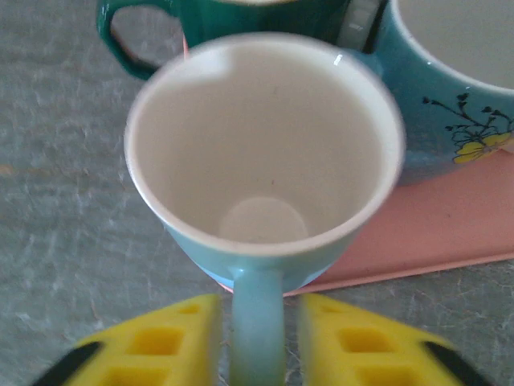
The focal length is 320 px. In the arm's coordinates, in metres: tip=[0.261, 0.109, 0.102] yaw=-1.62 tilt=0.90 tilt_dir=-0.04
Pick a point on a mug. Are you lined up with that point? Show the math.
Mug: at (265, 145)
Where the gripper would land if it went straight down: (261, 308)
Gap right in the picture: about 0.002 m
Gap up in the picture: about 0.068 m
Picture right, in the arm's axes = (cos(yaw), sin(yaw)) = (cos(-1.62), sin(-1.62)) = (-0.049, -0.999)
Picture up, in the arm's axes = (-sin(yaw), cos(yaw)) = (0.999, -0.049)
Move = gap right * picture right + gap up * picture up = 0.002 * (-0.049, -0.999) + 0.068 * (0.999, -0.049) = (0.068, -0.005) m
New position = tip + move = (0.261, 0.109) + (0.068, -0.005) = (0.329, 0.104) m
Distance to move = sqrt(0.068^2 + (-0.005)^2) = 0.068 m
Lined up (within 0.02 m)? 0.068 >= 0.02, so no
